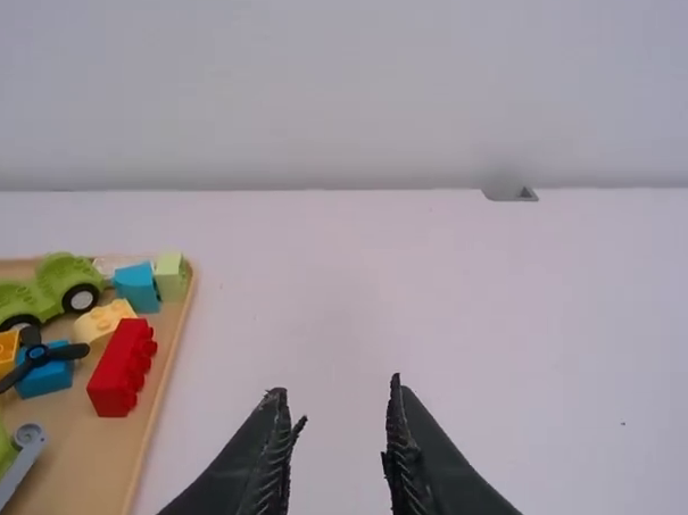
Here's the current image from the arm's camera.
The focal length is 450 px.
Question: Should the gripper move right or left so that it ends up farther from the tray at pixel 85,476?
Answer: Right.

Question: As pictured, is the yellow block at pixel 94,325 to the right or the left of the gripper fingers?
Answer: Left.

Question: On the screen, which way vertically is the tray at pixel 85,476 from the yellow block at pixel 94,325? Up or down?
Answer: Down.

